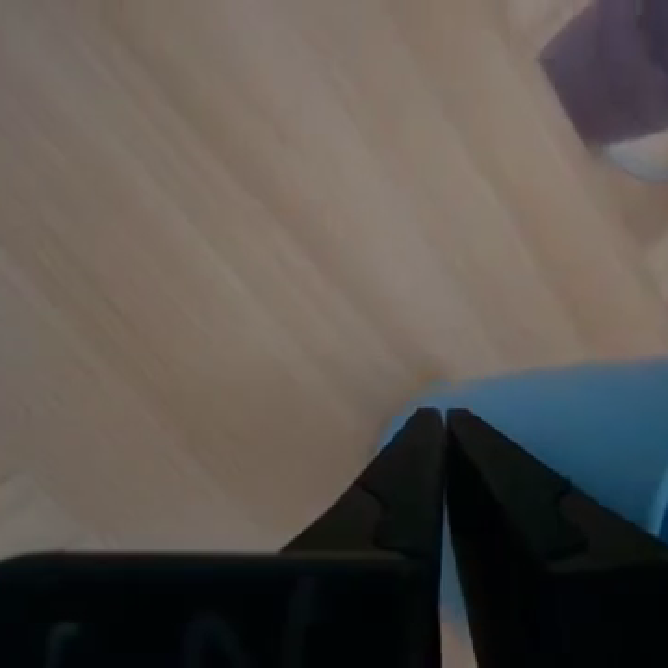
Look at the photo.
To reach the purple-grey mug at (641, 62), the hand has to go right.
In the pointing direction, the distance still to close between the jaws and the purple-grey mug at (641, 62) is 24.8 cm.
